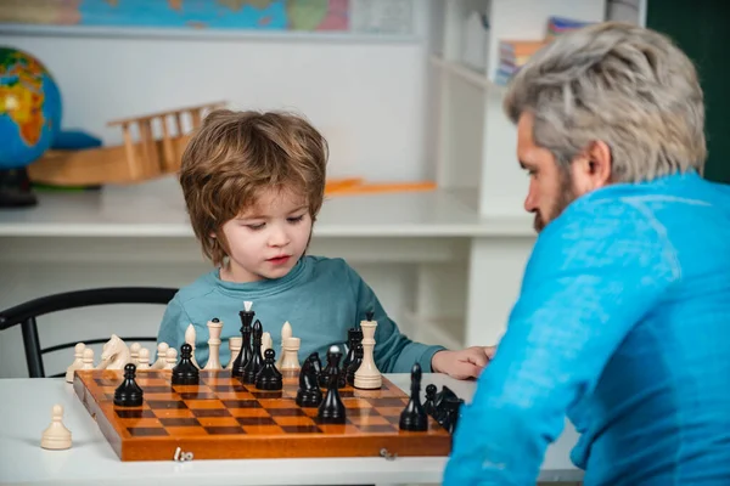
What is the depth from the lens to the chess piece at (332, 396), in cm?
218.7
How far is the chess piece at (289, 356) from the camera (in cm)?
242.0
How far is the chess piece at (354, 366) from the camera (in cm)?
239.9
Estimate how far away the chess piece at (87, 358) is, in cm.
243.0
